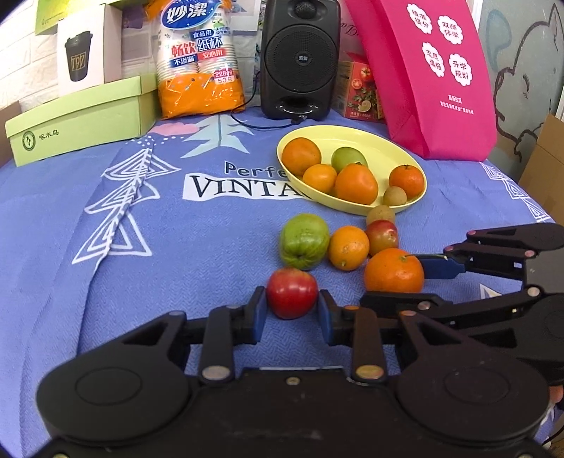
Q1. Answer this for the image: the spot at pixel 183,268 closer to the camera than the spot at pixel 433,44? True or false?
A1. true

Q2. More than 50 mm between the camera and the spot at pixel 330,308? True or false?
A2. true

Q3. What's the depth of the spot at pixel 367,341 in this frame, in millimeters?
A3. approximately 77 mm

Q4. Quick one: the spot at pixel 237,265 nearer the lens than the spot at pixel 463,180? True or false?
A4. true

Q5. Calculate the distance from the spot at pixel 237,265 to the spot at pixel 97,197. Answer in millimeters.
A5. approximately 175 mm

Q6. I'm checking: the spot at pixel 97,197 further than 500 mm from the camera? True or false?
A6. false

Q7. Report the point-to-point distance between the spot at pixel 330,308 and the spot at pixel 183,268. Answer in millimeters.
A7. approximately 107 mm

